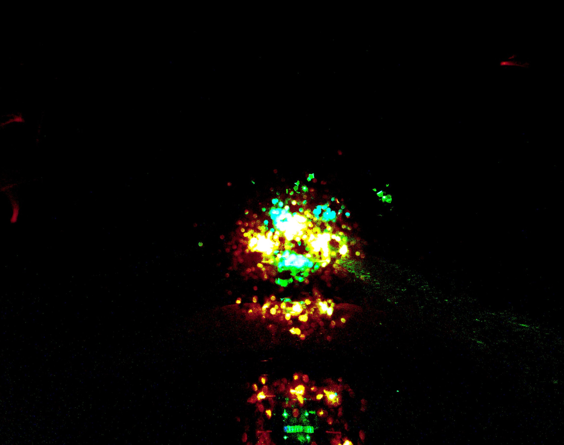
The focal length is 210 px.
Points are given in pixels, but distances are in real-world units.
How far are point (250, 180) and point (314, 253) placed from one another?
2906 inches

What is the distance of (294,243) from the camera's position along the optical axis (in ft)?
15.9

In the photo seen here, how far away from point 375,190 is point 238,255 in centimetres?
1078

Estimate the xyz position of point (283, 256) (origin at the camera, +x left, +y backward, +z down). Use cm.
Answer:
(5, -483, 81)

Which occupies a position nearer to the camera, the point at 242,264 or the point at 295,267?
the point at 295,267

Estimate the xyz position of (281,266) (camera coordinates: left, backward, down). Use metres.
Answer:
(0.10, -4.78, 1.01)

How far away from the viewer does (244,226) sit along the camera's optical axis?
49.2 m

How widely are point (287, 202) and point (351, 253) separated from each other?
135ft

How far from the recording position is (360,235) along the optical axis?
10463mm

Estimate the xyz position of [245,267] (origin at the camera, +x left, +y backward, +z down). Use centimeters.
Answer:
(139, -731, 159)

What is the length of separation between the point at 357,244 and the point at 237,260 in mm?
6296

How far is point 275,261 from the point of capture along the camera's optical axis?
15.9ft

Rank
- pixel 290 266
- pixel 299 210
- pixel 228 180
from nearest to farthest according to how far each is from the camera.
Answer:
pixel 290 266, pixel 299 210, pixel 228 180

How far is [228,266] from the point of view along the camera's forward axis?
7644 mm

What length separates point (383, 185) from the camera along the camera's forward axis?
1782cm

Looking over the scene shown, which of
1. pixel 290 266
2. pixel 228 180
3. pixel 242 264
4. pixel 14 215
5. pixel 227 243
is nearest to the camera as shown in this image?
pixel 290 266

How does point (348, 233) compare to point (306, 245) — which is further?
point (348, 233)

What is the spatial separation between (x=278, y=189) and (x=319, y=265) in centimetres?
4670

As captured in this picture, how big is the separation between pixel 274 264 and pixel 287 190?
4593 centimetres

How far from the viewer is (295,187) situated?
49702mm

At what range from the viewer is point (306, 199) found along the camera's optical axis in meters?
49.1

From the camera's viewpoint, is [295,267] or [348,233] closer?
[295,267]

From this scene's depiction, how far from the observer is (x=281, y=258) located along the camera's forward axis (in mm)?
4790
